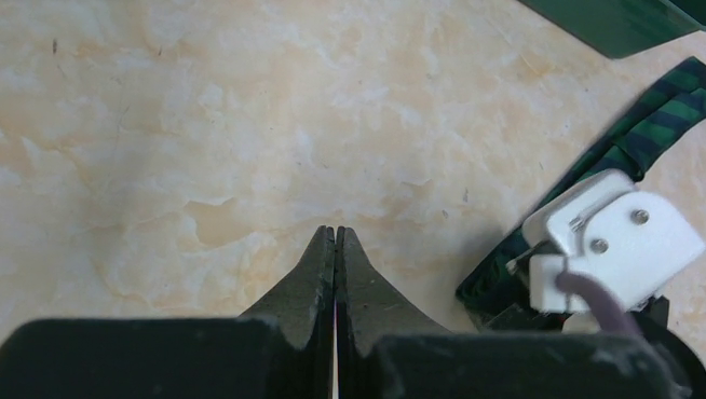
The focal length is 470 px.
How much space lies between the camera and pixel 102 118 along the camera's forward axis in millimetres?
255

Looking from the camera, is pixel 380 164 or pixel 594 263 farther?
pixel 380 164

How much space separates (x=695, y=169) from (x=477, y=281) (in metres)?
0.340

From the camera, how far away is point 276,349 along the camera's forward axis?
0.035 metres

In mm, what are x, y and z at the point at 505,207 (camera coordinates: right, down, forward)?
(122, 6, 379)

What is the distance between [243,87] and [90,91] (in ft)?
0.292

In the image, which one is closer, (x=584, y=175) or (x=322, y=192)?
(x=322, y=192)

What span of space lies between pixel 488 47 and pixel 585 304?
28.3 cm

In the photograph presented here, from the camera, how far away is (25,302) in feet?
0.742

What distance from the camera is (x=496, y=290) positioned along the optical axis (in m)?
0.335

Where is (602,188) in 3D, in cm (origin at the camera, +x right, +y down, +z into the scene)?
(9.7, -0.5, 18.3)

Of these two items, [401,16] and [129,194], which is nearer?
[129,194]

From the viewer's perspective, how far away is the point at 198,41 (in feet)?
0.944

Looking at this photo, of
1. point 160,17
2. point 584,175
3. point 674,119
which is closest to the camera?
point 160,17

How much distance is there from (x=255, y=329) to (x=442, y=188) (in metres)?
0.329

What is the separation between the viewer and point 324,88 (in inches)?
12.73

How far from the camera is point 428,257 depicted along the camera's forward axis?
338 mm

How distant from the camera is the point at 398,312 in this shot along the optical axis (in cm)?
8.5

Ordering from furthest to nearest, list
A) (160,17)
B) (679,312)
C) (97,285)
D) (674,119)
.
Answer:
(674,119)
(679,312)
(160,17)
(97,285)

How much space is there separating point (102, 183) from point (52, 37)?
89 mm

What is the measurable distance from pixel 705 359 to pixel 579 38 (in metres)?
0.332

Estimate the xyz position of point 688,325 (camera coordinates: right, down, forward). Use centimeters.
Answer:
(31.9, 11.9, 45.7)

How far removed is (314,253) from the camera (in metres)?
0.120
